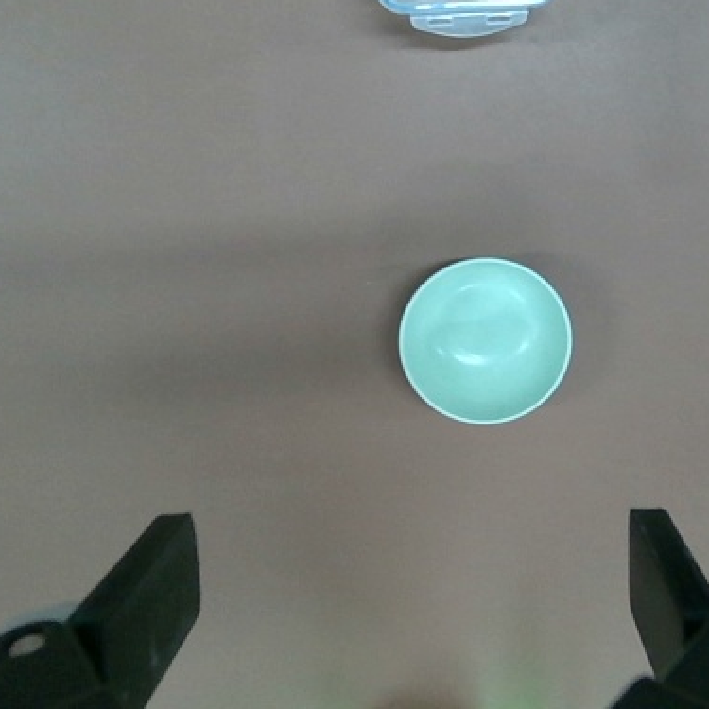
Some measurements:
the green bowl width: 138mm.
the green bowl depth (from camera): 615mm.
